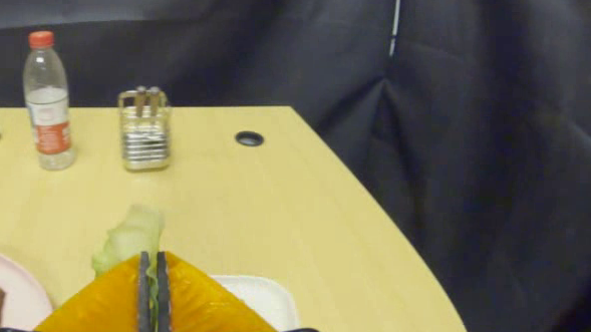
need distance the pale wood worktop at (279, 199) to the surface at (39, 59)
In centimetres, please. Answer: Roughly 39.9 cm.
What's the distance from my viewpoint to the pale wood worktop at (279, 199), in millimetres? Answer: That's 467 mm.
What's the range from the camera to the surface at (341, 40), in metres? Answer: It's roughly 0.843 m from the lens.
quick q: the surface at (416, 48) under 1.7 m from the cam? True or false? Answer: True.
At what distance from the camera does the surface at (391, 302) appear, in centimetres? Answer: Estimated at 33.5 cm.
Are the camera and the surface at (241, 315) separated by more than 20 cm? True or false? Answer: False.
